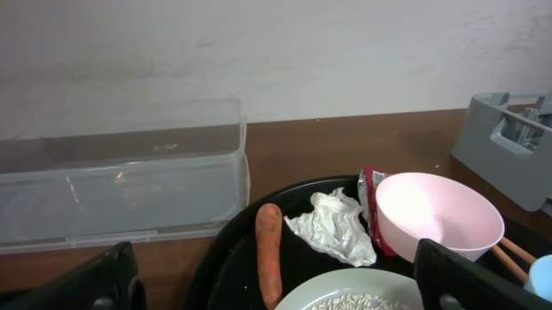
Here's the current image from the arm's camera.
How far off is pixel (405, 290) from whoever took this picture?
24.7 cm

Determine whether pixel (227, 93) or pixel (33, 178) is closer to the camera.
Pixel (33, 178)

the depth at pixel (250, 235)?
32.9 cm

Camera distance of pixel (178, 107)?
60.5 cm

